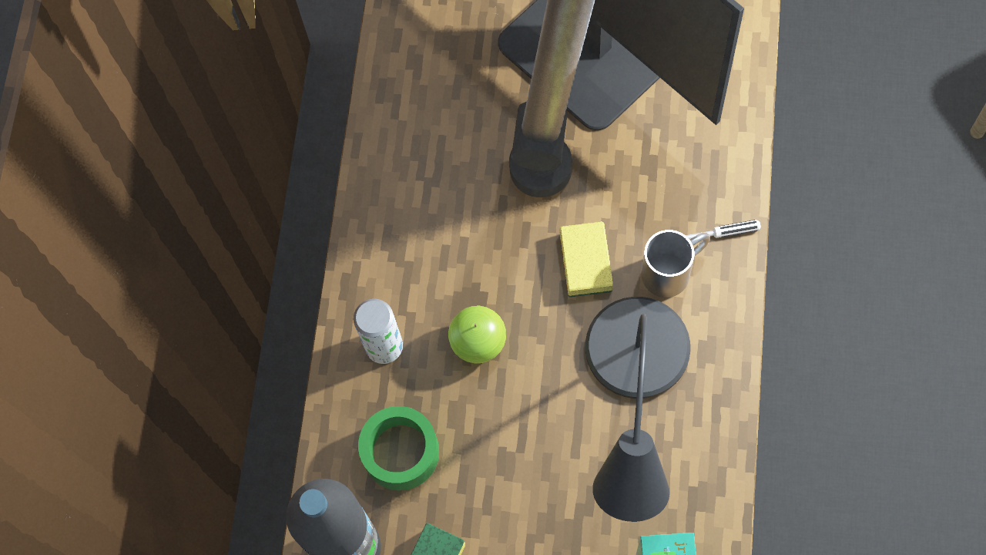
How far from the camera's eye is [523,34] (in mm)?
2316

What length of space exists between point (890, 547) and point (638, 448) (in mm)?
1288

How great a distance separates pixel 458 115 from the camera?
228.8 cm

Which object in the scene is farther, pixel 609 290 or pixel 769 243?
pixel 769 243

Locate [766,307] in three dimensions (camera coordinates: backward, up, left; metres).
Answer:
(-3.067, -0.058, -0.538)

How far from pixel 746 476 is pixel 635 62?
631 millimetres

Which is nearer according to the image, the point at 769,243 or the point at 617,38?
the point at 617,38

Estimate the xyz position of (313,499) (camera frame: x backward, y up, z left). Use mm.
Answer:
(-1790, -256, 206)

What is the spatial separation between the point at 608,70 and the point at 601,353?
436 millimetres

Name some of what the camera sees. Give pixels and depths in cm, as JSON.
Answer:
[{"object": "sponge", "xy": [586, 259], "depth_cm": 217.2}]

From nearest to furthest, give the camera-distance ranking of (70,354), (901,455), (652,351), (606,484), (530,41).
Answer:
(606,484) < (70,354) < (652,351) < (530,41) < (901,455)

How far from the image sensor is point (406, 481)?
6.759 feet

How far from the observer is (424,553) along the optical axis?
204.5 centimetres

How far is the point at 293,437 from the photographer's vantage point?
9.920 feet

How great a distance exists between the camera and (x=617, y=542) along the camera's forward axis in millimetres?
2068

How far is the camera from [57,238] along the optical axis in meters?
1.916

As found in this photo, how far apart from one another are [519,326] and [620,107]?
362mm

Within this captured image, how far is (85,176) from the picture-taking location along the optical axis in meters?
1.999
